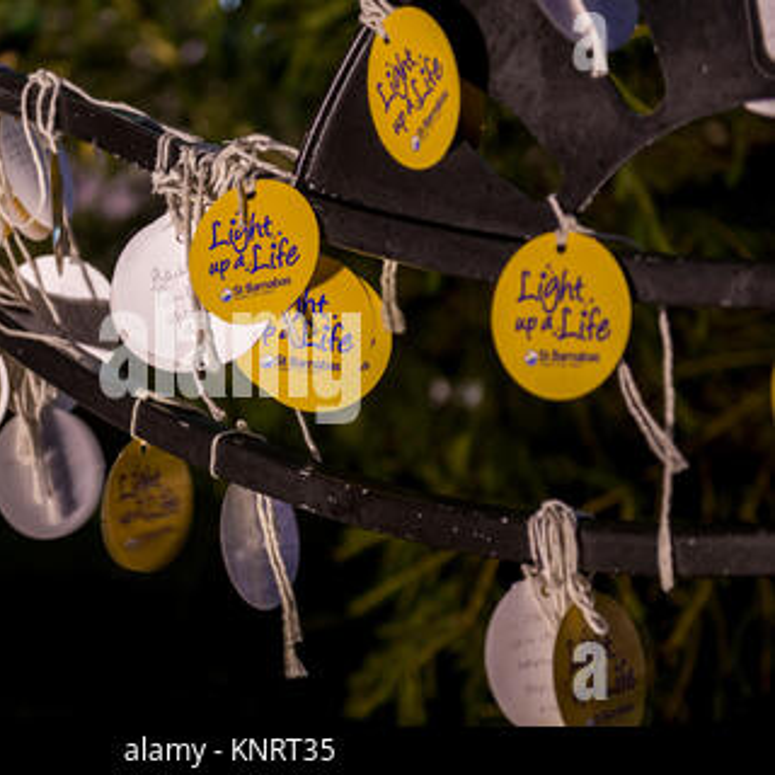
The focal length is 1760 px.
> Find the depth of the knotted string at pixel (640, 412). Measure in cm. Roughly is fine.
About 58 centimeters from the camera.
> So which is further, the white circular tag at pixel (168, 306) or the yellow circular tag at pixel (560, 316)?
The white circular tag is farther.
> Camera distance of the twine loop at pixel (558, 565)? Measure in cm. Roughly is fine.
The camera is 56 centimeters from the twine loop at pixel (558, 565).
